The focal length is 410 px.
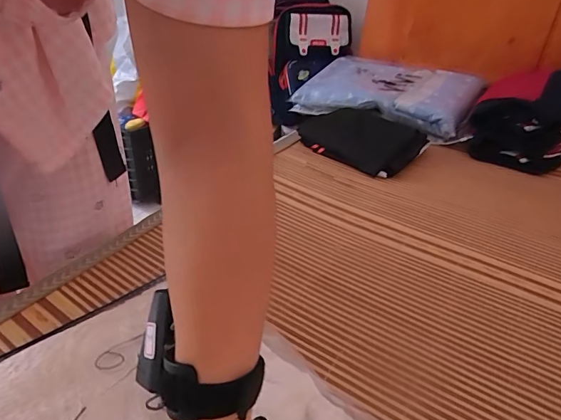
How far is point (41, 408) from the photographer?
30.7 centimetres

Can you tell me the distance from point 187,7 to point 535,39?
114.2cm

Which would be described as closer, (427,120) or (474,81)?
(427,120)

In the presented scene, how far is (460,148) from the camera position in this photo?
2.961ft

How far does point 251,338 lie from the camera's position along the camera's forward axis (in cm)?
24.8

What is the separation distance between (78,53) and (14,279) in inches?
10.76

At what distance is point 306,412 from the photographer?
0.33m

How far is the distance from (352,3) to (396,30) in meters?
0.15

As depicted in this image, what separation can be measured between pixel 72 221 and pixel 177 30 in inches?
15.81

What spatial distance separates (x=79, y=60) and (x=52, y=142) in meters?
0.09

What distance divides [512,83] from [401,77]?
0.889 ft

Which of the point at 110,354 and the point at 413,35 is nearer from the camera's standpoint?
the point at 110,354

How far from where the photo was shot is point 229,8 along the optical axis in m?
0.19

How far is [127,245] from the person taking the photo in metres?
0.51

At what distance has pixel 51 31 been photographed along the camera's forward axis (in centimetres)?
38.3

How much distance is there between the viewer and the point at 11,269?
1.529 ft

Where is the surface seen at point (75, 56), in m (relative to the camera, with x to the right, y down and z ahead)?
(-0.207, -0.155, 0.404)

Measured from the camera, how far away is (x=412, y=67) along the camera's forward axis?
113.9 cm

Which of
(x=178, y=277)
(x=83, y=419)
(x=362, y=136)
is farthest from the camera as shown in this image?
(x=362, y=136)

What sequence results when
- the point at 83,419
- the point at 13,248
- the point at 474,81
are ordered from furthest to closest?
the point at 474,81, the point at 13,248, the point at 83,419

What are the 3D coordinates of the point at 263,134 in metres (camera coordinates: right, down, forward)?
(-0.010, -0.042, 0.224)

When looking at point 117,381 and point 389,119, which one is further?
point 389,119

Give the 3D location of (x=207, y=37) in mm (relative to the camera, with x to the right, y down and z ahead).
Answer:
(-35, -82, 190)
